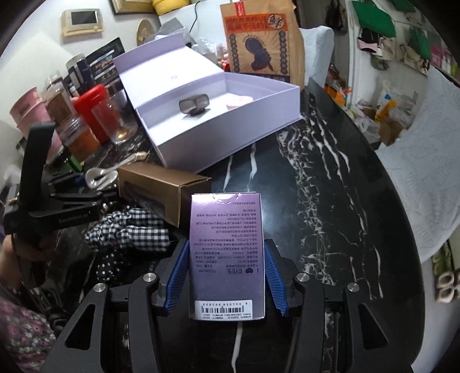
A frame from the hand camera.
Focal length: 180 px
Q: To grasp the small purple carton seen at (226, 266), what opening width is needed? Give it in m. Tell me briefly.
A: Measured across, the small purple carton seen at (226, 266) comes to 0.047 metres.
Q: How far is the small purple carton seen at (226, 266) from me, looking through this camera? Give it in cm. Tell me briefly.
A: The distance between the lens and the small purple carton seen at (226, 266) is 10.3 centimetres.
